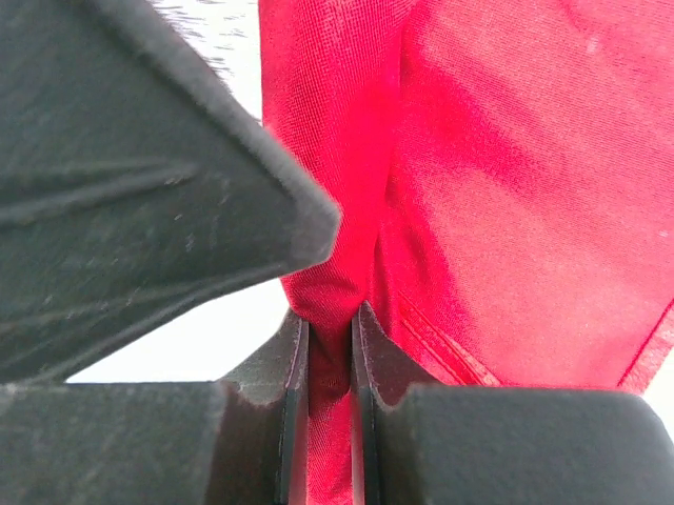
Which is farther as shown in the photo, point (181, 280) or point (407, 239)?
point (407, 239)

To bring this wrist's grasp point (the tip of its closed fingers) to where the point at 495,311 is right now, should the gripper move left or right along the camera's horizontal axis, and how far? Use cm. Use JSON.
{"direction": "right", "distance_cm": 5.7}

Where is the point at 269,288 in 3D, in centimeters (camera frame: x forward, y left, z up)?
(16.1, 2.7, -1.2)

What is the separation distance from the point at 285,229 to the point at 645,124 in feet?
0.386

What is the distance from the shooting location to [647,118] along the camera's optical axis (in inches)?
4.78

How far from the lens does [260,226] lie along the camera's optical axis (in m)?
0.069

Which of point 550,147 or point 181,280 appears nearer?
point 181,280

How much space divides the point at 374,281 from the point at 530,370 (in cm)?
6.8

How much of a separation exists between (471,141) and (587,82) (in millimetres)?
37

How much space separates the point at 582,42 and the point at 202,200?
0.119m

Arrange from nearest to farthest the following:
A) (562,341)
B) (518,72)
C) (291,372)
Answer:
(291,372)
(518,72)
(562,341)

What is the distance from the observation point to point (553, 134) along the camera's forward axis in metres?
0.125

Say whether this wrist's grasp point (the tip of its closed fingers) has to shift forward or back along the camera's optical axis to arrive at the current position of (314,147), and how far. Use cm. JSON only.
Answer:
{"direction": "back", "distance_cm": 4.4}

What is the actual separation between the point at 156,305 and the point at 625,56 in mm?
139

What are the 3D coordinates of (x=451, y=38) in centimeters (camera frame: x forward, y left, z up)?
(11.6, -3.2, 6.2)

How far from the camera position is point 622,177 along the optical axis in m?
0.127

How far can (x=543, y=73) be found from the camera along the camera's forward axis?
4.73 inches

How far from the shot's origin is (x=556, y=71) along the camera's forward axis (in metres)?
0.120

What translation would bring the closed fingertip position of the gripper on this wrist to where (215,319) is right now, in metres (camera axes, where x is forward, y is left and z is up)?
(0.020, 0.049, -0.006)

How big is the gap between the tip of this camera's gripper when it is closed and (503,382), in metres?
0.069

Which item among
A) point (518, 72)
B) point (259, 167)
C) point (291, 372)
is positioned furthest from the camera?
point (518, 72)

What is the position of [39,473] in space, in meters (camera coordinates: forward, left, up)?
(0.030, 0.022, -0.016)

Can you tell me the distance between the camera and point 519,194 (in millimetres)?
131

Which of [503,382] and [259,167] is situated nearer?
[259,167]

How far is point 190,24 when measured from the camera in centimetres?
13.4

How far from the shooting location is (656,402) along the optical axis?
0.149 m

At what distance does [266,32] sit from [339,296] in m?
0.072
